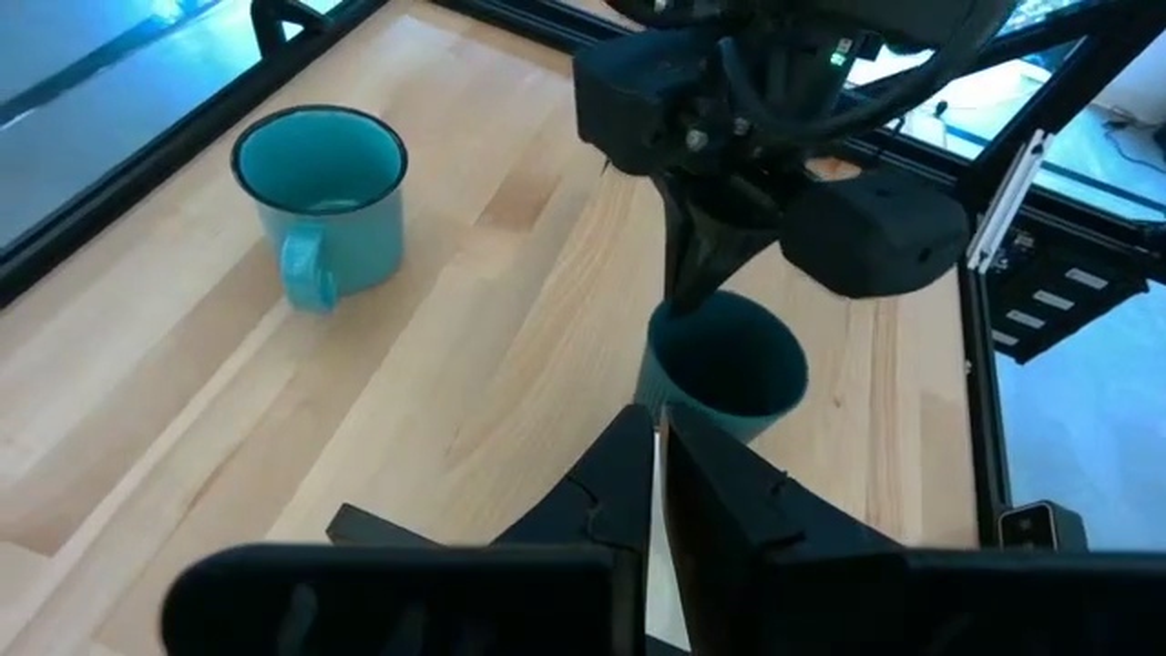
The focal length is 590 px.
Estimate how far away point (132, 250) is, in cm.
44.4
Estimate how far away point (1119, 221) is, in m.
0.665
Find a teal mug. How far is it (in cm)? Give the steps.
Location: (317, 157)
Edges: (296, 107), (373, 284)
Apparent size = sqrt((373 - 296)^2 + (284 - 107)^2) = 193 px
Physical size: about 13.8 cm
Distance = focal length * physical size / apparent size = 590 * 13.8 / 193 = 42.2 cm
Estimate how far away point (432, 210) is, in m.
0.529
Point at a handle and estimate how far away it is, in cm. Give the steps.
Location: (310, 283)
Edges: (295, 226), (314, 309)
Apparent size = sqrt((314 - 295)^2 + (309 - 226)^2) = 85 px
Physical size: about 5.7 cm
Distance = focal length * physical size / apparent size = 590 * 5.7 / 85 = 39.6 cm
